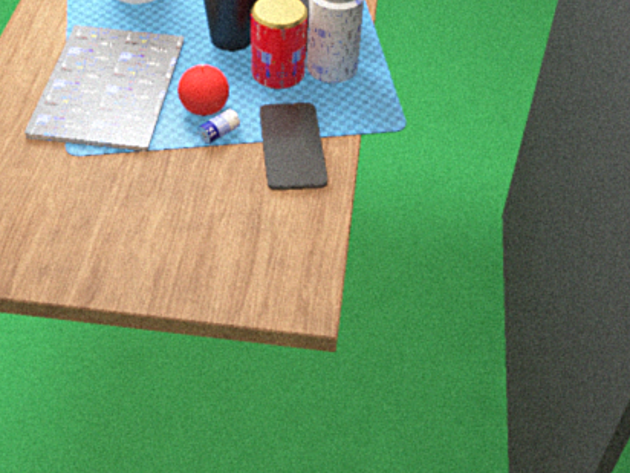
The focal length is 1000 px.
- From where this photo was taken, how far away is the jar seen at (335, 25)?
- 4.3 feet
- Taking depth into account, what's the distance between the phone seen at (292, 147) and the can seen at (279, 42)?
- 0.5 feet
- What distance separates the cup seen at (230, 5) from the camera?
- 4.4 feet
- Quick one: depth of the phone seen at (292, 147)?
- 4.2 feet
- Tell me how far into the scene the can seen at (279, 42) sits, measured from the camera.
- 4.3 feet
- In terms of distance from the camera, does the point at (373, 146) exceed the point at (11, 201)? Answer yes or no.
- yes
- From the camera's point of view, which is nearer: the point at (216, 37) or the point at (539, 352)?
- the point at (216, 37)
